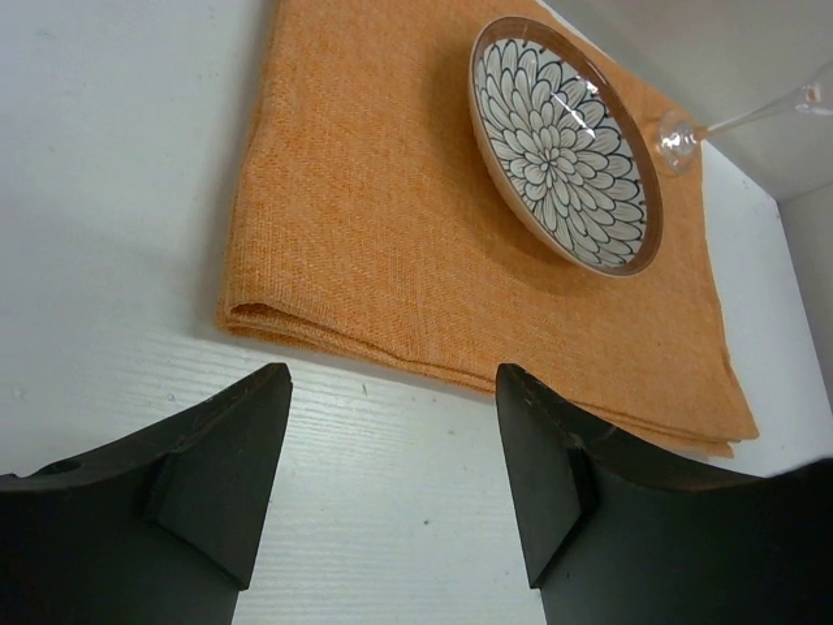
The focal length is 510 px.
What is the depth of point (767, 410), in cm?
52.6
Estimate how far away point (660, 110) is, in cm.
53.3
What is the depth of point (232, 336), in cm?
22.2
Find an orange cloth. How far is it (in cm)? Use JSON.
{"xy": [380, 250], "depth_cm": 26.9}
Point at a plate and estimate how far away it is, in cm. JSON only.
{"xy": [560, 139], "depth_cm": 40.5}
